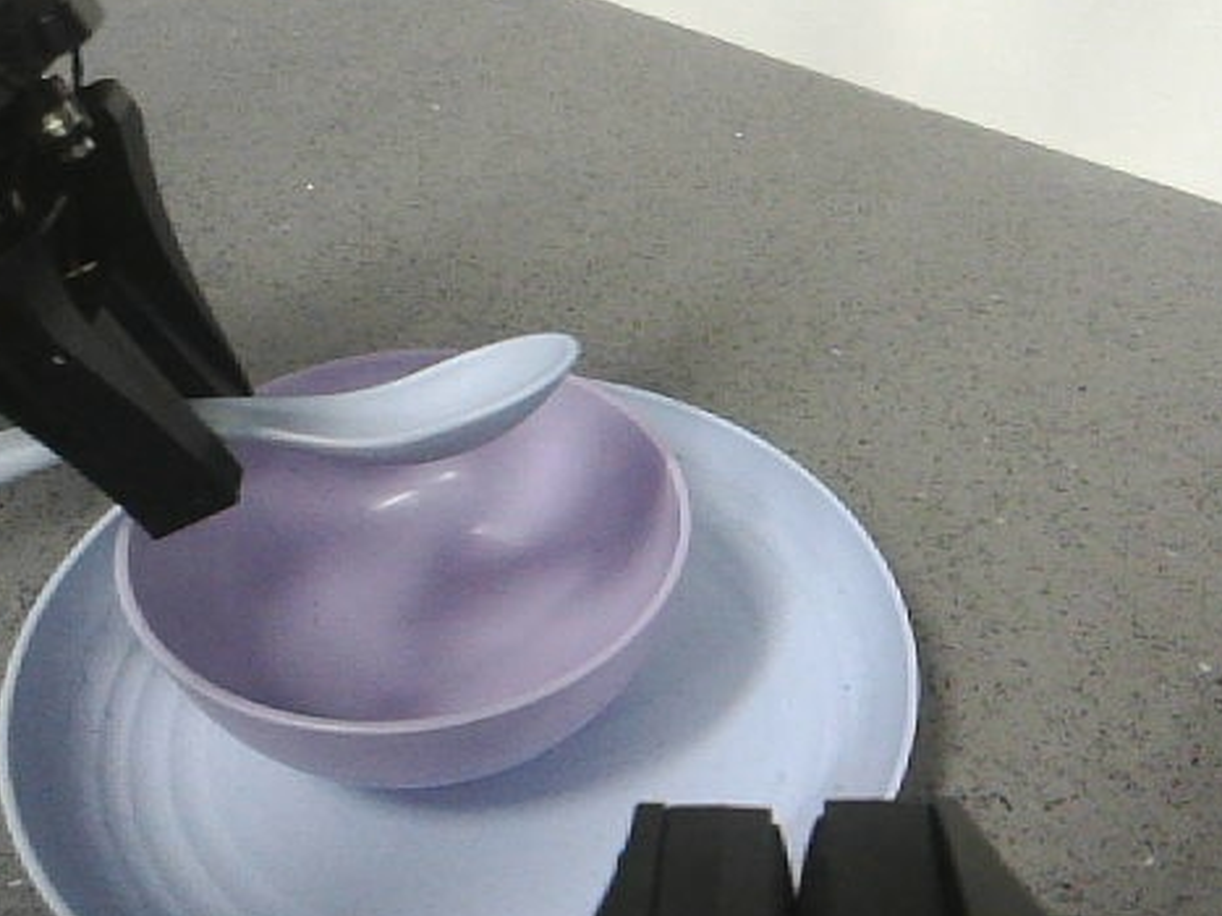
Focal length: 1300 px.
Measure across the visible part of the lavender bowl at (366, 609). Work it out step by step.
Physical size: about 12.0 cm
Edges: (149, 653), (685, 546)
Size in pixels = sqrt((685 - 149)^2 + (653 - 546)^2) = 547 px
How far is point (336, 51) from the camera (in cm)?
63.0
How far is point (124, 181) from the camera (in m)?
0.286
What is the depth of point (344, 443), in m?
0.317
